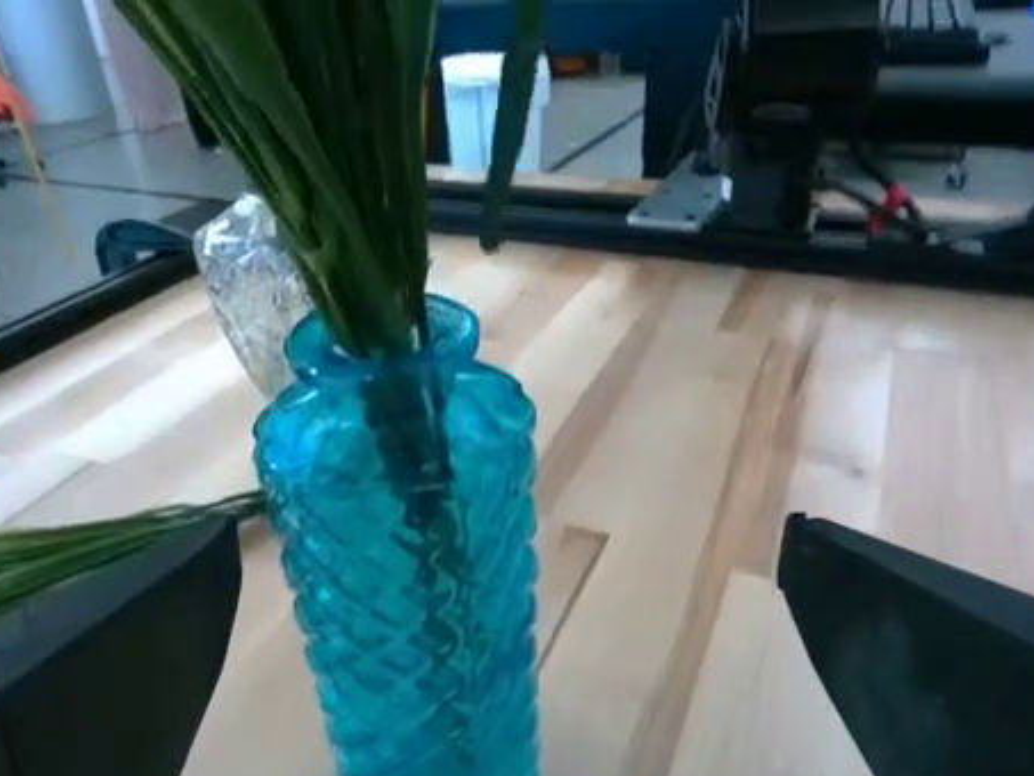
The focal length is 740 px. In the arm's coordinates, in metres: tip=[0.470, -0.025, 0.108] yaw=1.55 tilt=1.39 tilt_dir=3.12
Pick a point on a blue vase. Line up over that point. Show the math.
Blue vase: pixel (396, 569)
Going straight down, the gripper lands: below the picture
Error right in the picture ≈ -0.020 m
Error up in the picture ≈ 0.019 m
Picture right, in the arm's axes = (cos(yaw), sin(yaw)) = (cos(1.55), sin(1.55)) = (0.021, 1.000)
Picture up, in the arm's axes = (-sin(yaw), cos(yaw)) = (-1.000, 0.021)
Move = error right × picture right + error up × picture up = -0.020 × (0.021, 1.000) + 0.019 × (-1.000, 0.021) = (-0.019, -0.020) m
Target = tip + move = (0.470, -0.025) + (-0.019, -0.020) = (0.451, -0.045) m
Length of the move = √((-0.019)² + (-0.020)²) = 0.028 m
Lined up already (within 0.02 m)? 0.028 ≥ 0.02, so no
